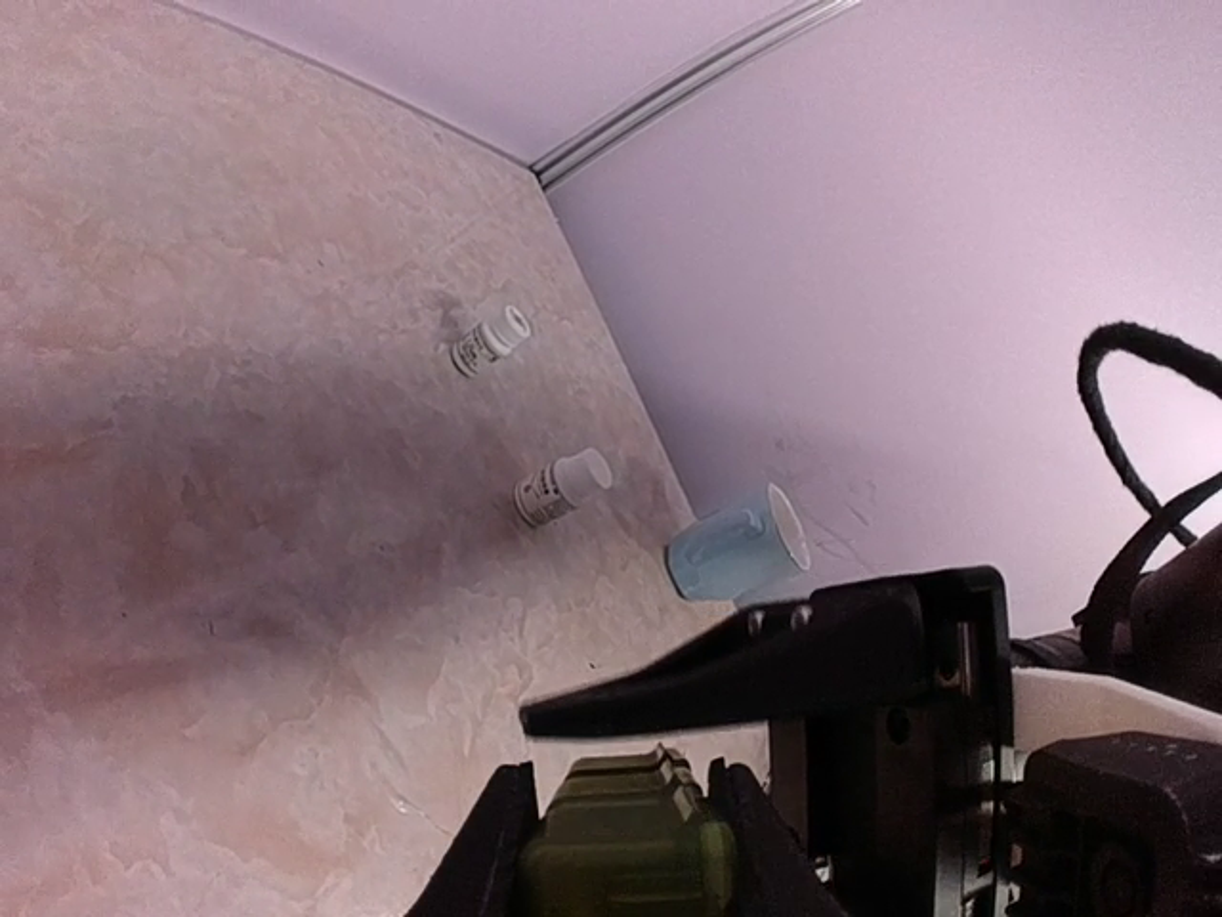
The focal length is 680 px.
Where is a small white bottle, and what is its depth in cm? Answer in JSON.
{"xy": [562, 486], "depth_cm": 42.8}
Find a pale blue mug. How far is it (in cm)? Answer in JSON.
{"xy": [749, 545], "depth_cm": 54.5}
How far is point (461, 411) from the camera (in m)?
0.43
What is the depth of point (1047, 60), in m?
0.57
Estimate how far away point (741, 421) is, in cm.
76.5
